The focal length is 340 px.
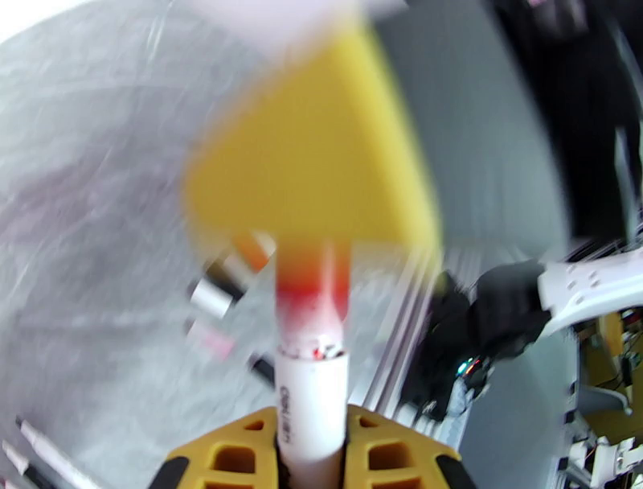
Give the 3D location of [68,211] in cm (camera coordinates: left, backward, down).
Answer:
(21.9, -23.6, -3.7)

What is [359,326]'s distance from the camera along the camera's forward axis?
34.0cm

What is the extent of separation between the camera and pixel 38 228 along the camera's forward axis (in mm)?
214

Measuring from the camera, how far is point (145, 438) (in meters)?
0.197

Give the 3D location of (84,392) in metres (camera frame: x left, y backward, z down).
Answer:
(0.172, -0.188, 0.103)

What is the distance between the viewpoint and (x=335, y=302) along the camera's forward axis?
0.205 feet

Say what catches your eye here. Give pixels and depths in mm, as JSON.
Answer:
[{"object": "pen", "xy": [312, 385], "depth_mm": 60}]

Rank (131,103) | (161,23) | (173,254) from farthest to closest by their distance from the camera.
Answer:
(161,23) > (131,103) > (173,254)

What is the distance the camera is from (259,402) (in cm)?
25.7

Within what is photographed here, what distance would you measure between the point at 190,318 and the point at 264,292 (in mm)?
74

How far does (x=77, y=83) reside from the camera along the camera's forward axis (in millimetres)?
286

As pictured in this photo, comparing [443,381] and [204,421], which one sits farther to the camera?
[443,381]

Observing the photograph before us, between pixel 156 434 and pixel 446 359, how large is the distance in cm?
31.1

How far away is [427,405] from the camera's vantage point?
324 millimetres

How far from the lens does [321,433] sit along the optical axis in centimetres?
6.1

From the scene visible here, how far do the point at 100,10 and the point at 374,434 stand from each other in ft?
2.165

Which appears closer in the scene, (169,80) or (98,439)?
(98,439)

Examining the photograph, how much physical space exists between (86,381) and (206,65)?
422mm
